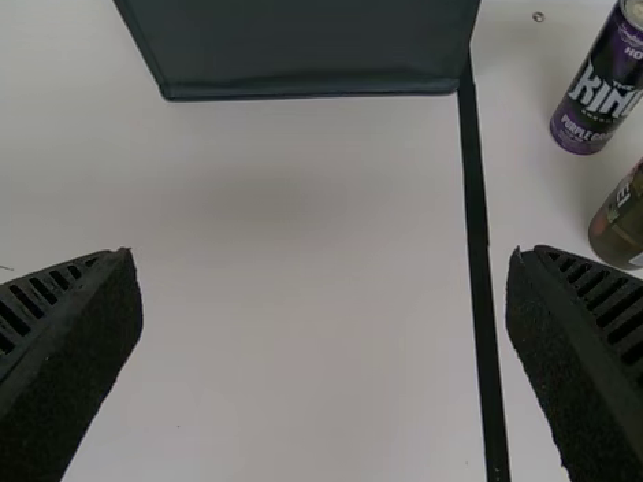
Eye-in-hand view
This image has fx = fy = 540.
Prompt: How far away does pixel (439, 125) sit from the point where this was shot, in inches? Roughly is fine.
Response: 20 inches.

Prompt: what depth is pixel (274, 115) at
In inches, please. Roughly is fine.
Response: 21 inches.

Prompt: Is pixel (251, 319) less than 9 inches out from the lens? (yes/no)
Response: No.

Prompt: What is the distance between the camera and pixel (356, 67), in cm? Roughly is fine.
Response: 50 centimetres.

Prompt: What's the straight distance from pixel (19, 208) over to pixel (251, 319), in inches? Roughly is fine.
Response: 9 inches.

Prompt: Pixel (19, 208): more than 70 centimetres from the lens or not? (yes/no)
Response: No.

